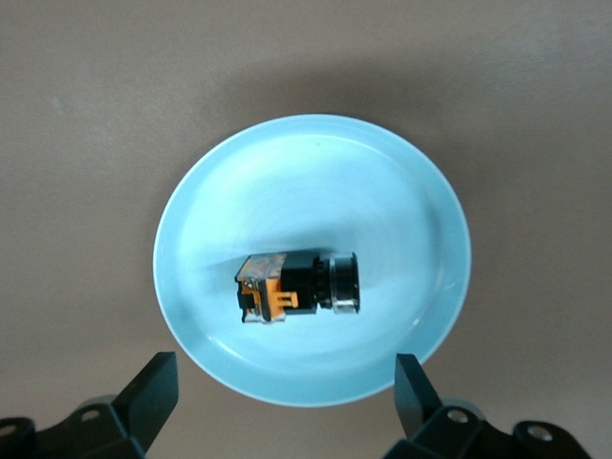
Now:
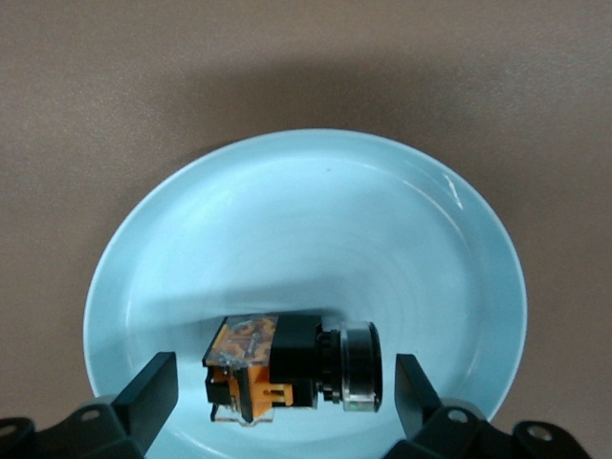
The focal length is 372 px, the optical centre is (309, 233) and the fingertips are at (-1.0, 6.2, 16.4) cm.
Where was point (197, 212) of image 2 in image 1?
[226, 180]
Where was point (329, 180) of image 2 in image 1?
[319, 151]
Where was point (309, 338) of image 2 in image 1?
[307, 262]
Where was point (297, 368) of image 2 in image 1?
[300, 281]
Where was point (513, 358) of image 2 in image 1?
[463, 278]
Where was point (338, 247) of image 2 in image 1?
[328, 201]
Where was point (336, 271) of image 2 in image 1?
[327, 218]
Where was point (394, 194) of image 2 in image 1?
[369, 160]
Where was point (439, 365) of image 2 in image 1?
[410, 289]
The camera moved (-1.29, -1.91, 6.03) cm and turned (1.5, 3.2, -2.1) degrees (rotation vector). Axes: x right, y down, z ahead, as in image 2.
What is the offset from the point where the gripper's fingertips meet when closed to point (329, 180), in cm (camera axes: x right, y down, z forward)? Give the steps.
Match in image 1: (319, 151)
Lens distortion: small
Corrected for the turn = (319, 151) rotated by (-1.5, -3.2, 2.1) degrees = (301, 161)
Disparity in x = 301 - 329 = -28 px
Pixels from centre = 301 - 309 = -8 px
Depth = (focal length * move right - pixels from centre * move ahead) / disparity = (372 * (-1.29) - (-8) * 6.03) / (-28) = (-479.88 - (-48.24)) / (-28) = -431.64 / (-28) = 15.4 cm
Right of the camera = (x - centre x) * depth / focal length = (329 - 309) * 15.4 / 372 = 0.8 cm
Down from the camera = (y - centre y) * depth / focal length = (180 - 233) * 15.4 / 372 = -2.2 cm
Offset = (right, down, depth) - fingertips = (0.8, -2.2, 15.4) - (-1.0, 6.2, 16.4) = (1.8, -8.4, -1.0) cm
Would closing now pinch that exact spot? no
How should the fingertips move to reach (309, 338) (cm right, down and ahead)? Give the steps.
Match in image 1: (307, 262)
Lens distortion: small
Corrected for the turn = (307, 262) rotated by (-1.5, -3.2, 2.1) degrees = (285, 271)
Disparity in y = 271 - 338 = -67 px
Pixels from centre = 271 - 233 = 38 px
Depth = (focal length * move down - pixels from centre * move ahead) / disparity = (372 * (-1.91) - 38 * 6.03) / (-67) = (-710.52 - 229.14) / (-67) = -939.66 / (-67) = 14.0 cm
Right of the camera = (x - centre x) * depth / focal length = (309 - 309) * 14.0 / 372 = 0.0 cm
Down from the camera = (y - centre y) * depth / focal length = (338 - 233) * 14.0 / 372 = 4.0 cm
Offset = (right, down, depth) - fingertips = (0.0, 4.0, 14.0) - (-1.0, 6.2, 16.4) = (1.0, -2.2, -2.4) cm
Would closing now pinch that exact spot? no
